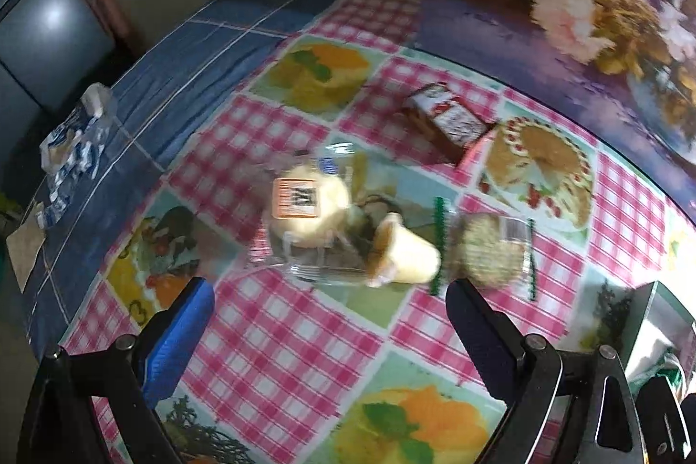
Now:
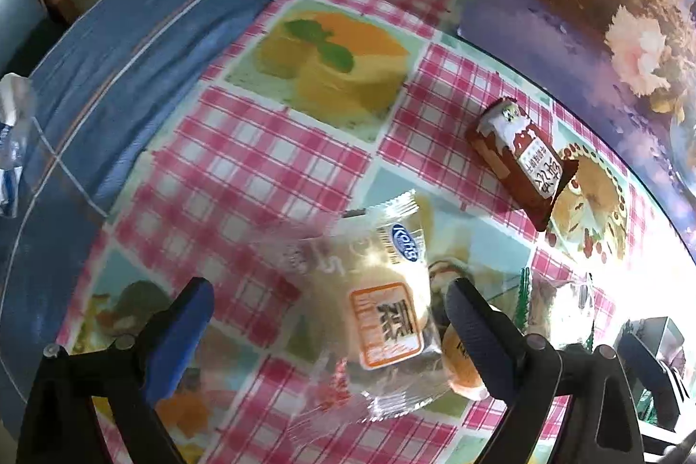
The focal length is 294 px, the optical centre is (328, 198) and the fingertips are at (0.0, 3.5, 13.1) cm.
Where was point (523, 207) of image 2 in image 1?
[453, 161]
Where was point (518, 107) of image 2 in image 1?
[444, 87]
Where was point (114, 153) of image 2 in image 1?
[173, 135]
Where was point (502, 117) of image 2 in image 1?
[424, 94]
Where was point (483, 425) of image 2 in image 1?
[412, 347]
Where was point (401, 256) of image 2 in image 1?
[321, 169]
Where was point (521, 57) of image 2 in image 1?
[468, 54]
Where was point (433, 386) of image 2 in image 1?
[348, 276]
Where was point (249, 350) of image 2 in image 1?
[234, 246]
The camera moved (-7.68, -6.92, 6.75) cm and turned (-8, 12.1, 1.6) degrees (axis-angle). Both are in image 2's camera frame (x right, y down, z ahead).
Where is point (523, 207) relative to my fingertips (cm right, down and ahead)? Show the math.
Match in image 1: (453, 161)
Lens distortion: too large to triangulate
Estimated depth ≈ 15.8 cm
Right of the camera ≈ 12.5 cm
Down from the camera ≈ 0.5 cm
Offset = (right, down, depth) − fingertips = (12.5, 0.5, 15.8) − (0.0, 3.5, 13.1) = (12.5, -3.0, 2.7) cm
Between the fingers? no
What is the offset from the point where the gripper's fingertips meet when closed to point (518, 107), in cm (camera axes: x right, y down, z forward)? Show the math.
Match in image 1: (444, 87)
Lens distortion: too large to triangulate
Estimated depth ≈ 15.6 cm
Right of the camera ≈ 12.5 cm
Down from the camera ≈ -6.0 cm
Offset = (right, down, depth) − fingertips = (12.5, -6.0, 15.6) − (0.0, 3.5, 13.1) = (12.5, -9.5, 2.5) cm
Between the fingers? no
